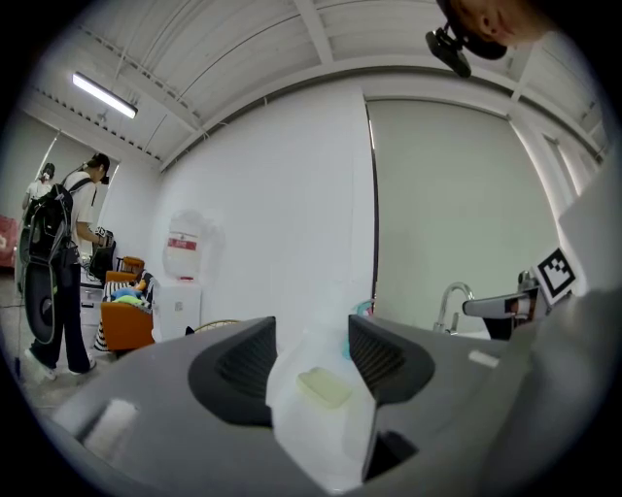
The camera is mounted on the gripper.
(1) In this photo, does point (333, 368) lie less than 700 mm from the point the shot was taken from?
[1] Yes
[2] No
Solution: 1
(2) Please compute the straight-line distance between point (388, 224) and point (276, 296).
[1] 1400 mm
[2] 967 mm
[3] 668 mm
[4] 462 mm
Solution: 3
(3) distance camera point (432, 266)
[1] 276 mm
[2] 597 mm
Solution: 2
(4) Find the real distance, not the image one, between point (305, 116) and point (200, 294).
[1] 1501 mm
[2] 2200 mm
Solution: 1
